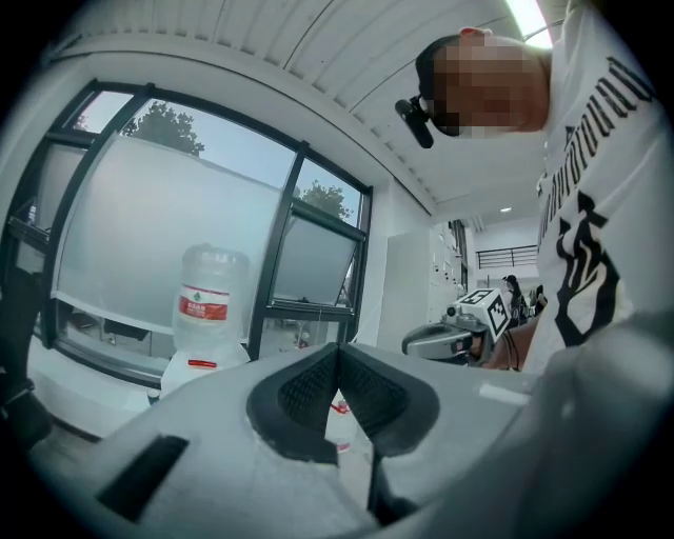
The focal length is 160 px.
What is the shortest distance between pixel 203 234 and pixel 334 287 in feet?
4.044

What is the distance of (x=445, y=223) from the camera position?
9.635 feet

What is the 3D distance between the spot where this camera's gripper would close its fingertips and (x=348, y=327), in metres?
1.583

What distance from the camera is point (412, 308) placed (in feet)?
3.708

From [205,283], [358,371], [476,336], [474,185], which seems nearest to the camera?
[358,371]

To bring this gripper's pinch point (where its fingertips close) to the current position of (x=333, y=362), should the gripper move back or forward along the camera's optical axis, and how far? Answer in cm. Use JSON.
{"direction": "back", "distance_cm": 1.8}

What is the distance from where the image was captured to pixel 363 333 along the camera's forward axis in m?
1.414

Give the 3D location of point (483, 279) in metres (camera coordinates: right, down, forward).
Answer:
(5.867, 0.536, 4.981)

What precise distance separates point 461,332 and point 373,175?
189.7 centimetres

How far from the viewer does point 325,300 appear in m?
1.585

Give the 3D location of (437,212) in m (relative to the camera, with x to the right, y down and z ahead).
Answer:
(1.687, -0.904, 2.320)

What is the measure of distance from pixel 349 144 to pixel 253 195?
3.368 ft

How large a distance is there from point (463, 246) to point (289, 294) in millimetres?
6671

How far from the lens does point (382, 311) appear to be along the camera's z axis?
52.83 inches

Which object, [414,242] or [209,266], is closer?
[209,266]

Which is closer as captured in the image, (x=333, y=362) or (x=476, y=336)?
(x=333, y=362)

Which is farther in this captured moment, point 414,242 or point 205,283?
point 414,242

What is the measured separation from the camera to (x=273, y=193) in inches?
46.72

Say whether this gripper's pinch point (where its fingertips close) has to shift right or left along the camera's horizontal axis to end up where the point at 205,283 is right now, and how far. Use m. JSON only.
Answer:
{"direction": "left", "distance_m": 0.455}

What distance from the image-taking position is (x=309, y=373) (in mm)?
69

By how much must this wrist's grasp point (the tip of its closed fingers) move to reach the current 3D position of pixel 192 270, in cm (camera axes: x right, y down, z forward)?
(-51.0, -4.0, 33.2)

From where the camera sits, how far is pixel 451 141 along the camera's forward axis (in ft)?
3.936

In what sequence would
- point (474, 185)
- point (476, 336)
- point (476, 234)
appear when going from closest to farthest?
1. point (476, 336)
2. point (474, 185)
3. point (476, 234)

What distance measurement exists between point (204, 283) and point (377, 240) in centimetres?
147.7

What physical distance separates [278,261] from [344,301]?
843 mm

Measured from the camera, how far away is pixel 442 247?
4.313 feet

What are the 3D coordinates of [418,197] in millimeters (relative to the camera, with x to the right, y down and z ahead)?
(1172, -984, 2021)
